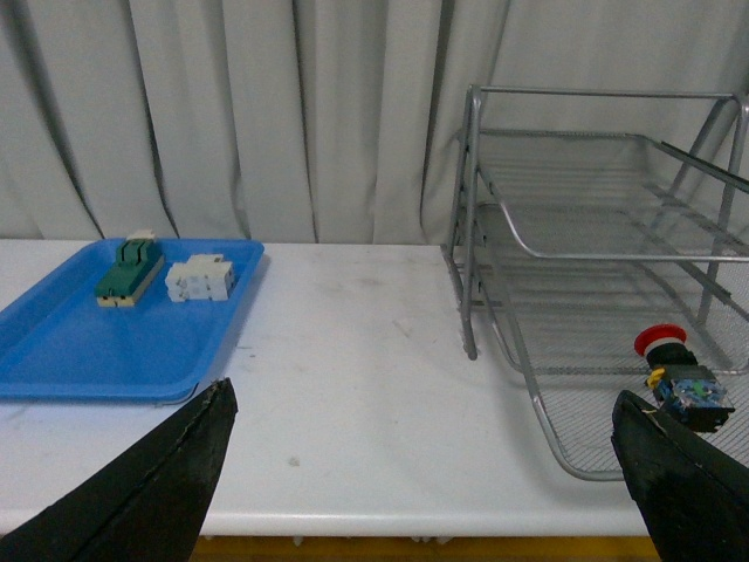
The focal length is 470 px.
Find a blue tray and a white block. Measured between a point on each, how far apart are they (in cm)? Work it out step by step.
Blue tray: pixel (70, 353), depth ≈ 50.9 cm
White block: pixel (200, 280), depth ≈ 57.8 cm
Gap across the image ≈ 14.4 cm
Depth gap = 57.8 − 50.9 = 6.9 cm
Distance = √(gap across the image² + depth gap²) = √(14.4² + 6.9²) = 16.0 cm
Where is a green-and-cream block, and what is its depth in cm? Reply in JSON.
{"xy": [130, 269], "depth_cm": 60.7}
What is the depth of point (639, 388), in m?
0.44
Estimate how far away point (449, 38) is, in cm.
56.6
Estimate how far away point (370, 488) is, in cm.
36.9
